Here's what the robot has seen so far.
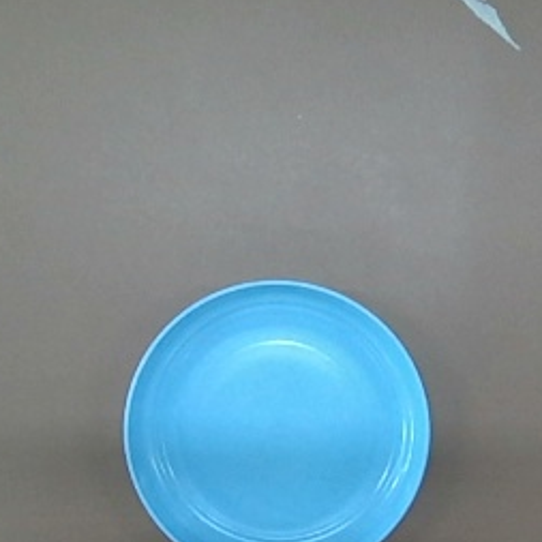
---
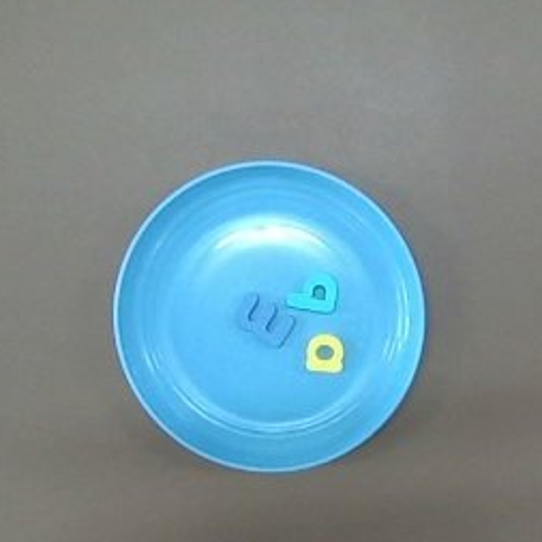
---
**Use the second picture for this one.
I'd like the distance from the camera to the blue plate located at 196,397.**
roughly 0.549 m

